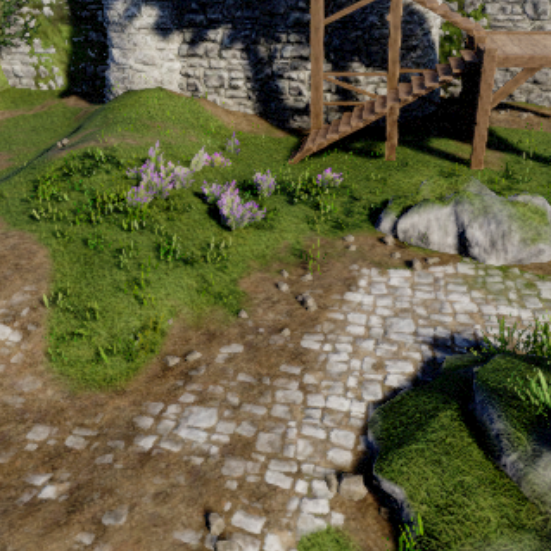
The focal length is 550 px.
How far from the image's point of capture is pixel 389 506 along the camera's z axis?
7022 millimetres

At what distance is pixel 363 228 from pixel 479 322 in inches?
152

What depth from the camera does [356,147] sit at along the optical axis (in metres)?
17.1

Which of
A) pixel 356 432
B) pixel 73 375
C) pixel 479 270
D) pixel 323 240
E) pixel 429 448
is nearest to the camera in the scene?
pixel 429 448

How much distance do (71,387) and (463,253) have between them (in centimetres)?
809

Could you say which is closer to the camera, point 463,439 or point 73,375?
point 463,439

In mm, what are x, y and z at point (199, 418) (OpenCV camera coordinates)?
(-1090, 1970, 8153)

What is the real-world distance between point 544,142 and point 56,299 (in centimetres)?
1448

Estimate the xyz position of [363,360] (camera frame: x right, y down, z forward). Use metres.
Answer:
(1.42, 1.31, 9.29)

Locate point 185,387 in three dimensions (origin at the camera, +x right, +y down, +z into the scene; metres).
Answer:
(-1.39, 1.67, 8.78)

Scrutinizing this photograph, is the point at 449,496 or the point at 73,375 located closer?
the point at 449,496

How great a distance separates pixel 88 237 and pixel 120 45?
10.5 m

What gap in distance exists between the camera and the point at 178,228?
40.8ft

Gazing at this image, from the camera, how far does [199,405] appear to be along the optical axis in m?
8.41

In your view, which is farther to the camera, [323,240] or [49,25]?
[49,25]

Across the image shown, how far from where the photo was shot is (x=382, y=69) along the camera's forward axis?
17482 millimetres

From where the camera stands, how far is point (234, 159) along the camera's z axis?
16.6 metres

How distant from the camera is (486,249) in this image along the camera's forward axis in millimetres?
11640

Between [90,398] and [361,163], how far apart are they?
419 inches

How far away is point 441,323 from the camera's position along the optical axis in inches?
395

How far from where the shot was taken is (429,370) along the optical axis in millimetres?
9054

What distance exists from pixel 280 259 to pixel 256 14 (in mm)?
10543

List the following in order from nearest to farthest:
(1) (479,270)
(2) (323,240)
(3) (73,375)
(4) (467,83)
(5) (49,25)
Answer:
1. (3) (73,375)
2. (1) (479,270)
3. (2) (323,240)
4. (4) (467,83)
5. (5) (49,25)
